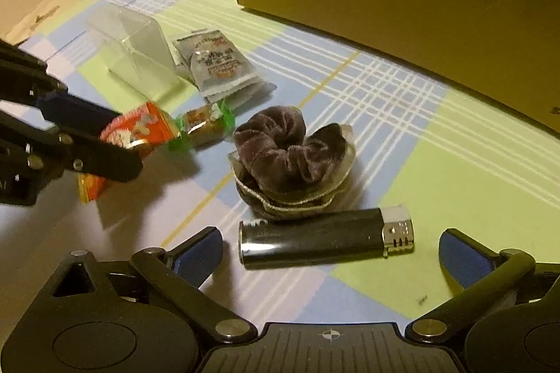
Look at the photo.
black lighter (x, y) = (324, 238)
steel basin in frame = False
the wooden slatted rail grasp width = No wooden slatted rail in this image
